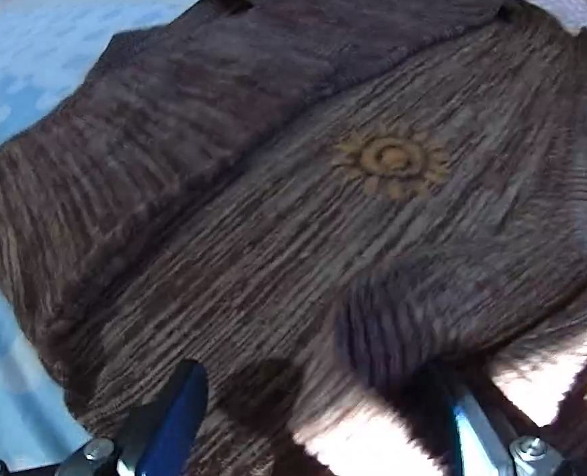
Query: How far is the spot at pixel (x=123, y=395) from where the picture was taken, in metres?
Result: about 0.125 metres
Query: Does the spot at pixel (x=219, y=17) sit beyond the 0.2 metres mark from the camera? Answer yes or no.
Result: yes
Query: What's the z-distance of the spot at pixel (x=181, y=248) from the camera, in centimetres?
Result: about 16.2 centimetres
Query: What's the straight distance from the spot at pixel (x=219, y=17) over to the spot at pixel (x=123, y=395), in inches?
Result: about 11.4 inches
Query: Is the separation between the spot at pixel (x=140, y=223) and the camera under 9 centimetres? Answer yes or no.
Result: no
